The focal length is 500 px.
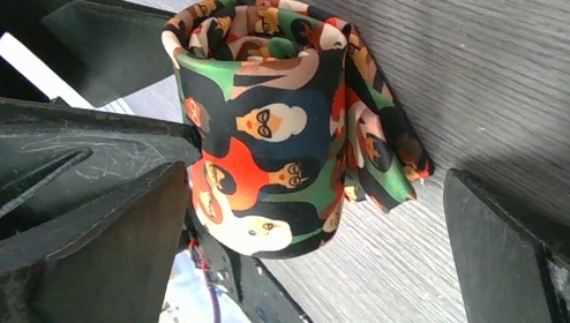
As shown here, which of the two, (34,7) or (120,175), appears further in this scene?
(34,7)

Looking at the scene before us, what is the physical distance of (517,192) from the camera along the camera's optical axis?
0.130 meters

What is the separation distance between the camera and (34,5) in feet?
0.666

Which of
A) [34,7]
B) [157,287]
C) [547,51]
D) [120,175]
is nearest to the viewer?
[547,51]

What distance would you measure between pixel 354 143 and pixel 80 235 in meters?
0.091

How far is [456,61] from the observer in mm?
128

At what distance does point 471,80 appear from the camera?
12.6 centimetres

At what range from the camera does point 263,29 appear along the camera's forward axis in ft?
0.593

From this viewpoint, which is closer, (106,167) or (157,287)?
(157,287)

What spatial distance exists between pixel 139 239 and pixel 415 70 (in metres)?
0.088

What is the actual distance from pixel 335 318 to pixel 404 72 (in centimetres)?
18.4

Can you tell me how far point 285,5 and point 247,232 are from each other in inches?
3.14

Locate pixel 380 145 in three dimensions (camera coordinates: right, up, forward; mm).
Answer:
(29, 5, 148)

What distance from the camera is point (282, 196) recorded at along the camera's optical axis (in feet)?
0.502

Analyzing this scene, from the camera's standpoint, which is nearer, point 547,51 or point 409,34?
point 547,51

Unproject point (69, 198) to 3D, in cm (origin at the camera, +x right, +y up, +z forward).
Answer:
(-7.6, -1.3, 18.4)

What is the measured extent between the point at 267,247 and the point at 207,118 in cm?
4.7

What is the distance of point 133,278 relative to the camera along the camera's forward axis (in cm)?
11.5

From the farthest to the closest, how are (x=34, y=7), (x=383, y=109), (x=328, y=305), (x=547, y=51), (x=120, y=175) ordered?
(x=328, y=305)
(x=34, y=7)
(x=120, y=175)
(x=383, y=109)
(x=547, y=51)

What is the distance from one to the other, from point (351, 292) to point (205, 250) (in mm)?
248

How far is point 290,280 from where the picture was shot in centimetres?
33.2

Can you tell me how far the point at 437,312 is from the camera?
0.628 ft

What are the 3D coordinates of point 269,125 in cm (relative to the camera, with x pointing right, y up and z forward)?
(-0.4, 1.0, 14.1)
